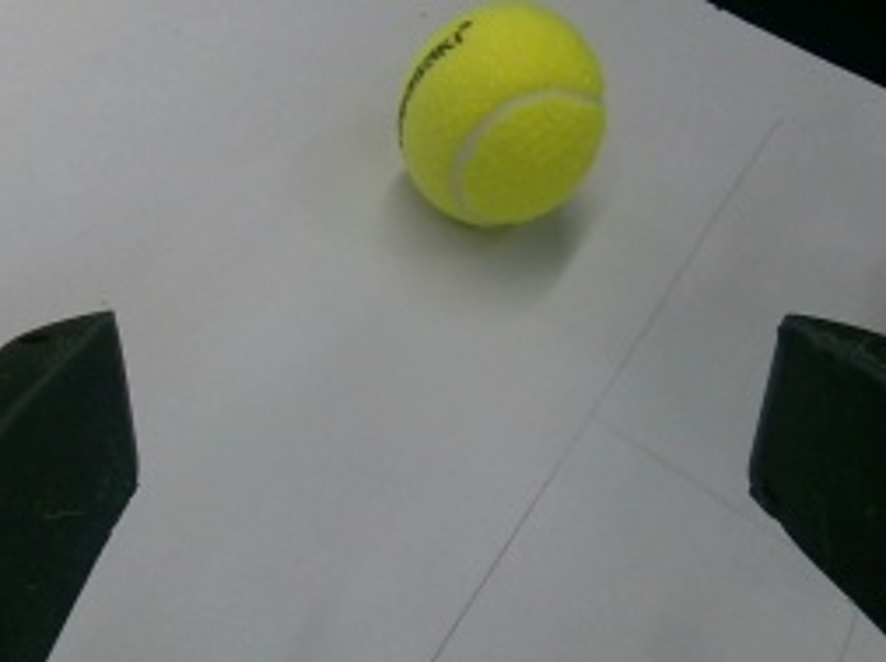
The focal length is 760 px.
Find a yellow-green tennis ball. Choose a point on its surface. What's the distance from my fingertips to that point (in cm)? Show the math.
Where the fingertips would meet: pixel (429, 387), depth ≈ 10.8 cm
Yellow-green tennis ball: pixel (502, 124), depth ≈ 21.7 cm
Ahead = object depth - fingertip depth = 21.7 - 10.8 = 10.9 cm
Right of the fingertips ≈ 2.6 cm
Down from the fingertips ≈ -8.0 cm
Distance = √(ahead² + right² + down²) = √(10.9² + 2.6² + (-8.0)²) = 13.8 cm
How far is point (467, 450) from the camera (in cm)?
22.3
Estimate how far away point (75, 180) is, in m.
0.250
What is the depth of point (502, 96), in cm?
21.5
